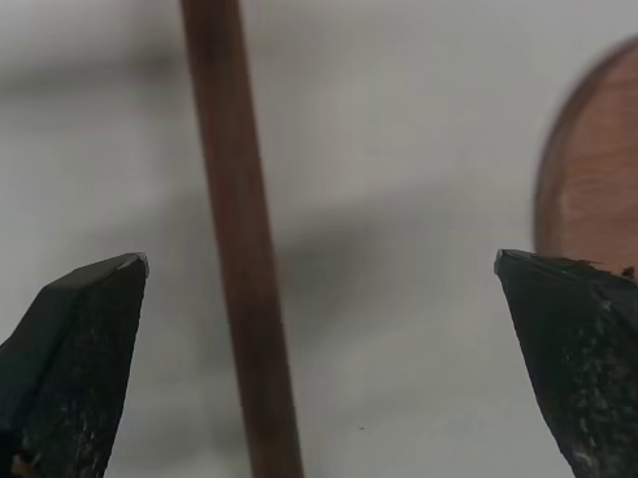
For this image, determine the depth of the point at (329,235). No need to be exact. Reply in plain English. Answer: Depth: 6in.
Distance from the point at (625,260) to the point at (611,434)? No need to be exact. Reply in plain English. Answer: It's about 5in.
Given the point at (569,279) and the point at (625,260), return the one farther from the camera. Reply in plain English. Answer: The point at (625,260) is the more distant one.
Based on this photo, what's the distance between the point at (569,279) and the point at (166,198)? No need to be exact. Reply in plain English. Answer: 4in or so.
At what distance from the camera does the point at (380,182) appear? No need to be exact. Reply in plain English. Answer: Looks like 6in.
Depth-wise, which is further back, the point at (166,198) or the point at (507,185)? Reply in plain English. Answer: The point at (507,185), I'd say.
